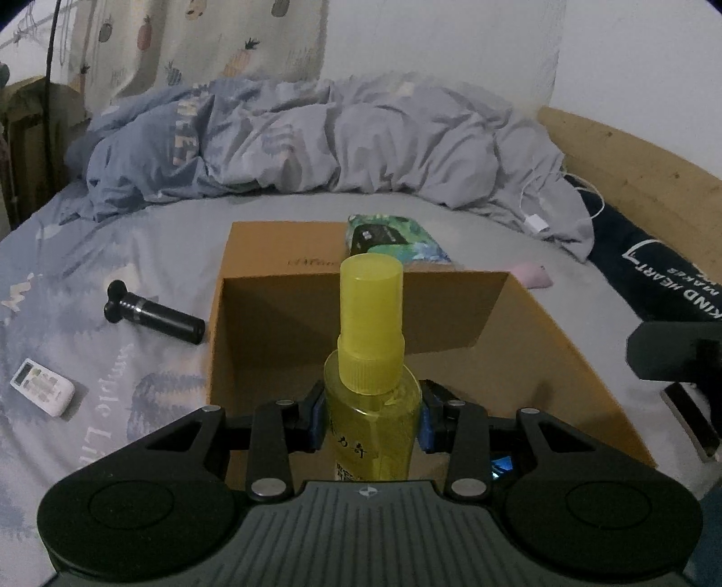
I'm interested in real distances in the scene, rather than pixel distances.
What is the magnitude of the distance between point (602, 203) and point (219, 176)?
3.431 feet

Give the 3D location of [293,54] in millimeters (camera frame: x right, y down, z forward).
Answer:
(-280, -927, 946)

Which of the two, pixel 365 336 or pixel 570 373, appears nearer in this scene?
pixel 365 336

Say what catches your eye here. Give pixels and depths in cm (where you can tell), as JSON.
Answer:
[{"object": "crumpled duvet", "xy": [316, 140], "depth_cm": 73.7}, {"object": "yellow spray bottle", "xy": [371, 361], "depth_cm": 10.7}, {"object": "white remote", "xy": [43, 391]}, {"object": "charger cable", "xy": [537, 221]}, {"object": "green patterned tissue pack", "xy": [397, 239], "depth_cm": 38.8}, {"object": "open cardboard box", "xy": [451, 316], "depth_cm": 35.7}]

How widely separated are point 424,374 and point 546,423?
0.276 metres

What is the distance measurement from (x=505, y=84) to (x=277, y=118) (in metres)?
1.034

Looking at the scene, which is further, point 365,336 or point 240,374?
point 240,374

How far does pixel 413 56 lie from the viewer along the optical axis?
1.029 meters

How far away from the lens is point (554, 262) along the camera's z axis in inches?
27.43

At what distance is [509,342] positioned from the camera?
34.5 cm

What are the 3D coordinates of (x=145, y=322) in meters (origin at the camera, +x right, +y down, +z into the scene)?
(-0.267, 0.015, 0.336)

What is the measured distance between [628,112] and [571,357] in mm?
1214

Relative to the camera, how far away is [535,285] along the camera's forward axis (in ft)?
1.859

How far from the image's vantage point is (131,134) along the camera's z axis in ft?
1.886

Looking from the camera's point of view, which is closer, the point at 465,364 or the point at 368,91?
the point at 465,364

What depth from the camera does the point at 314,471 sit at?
0.251m

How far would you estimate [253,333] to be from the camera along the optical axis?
293 mm

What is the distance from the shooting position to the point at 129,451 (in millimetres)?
61
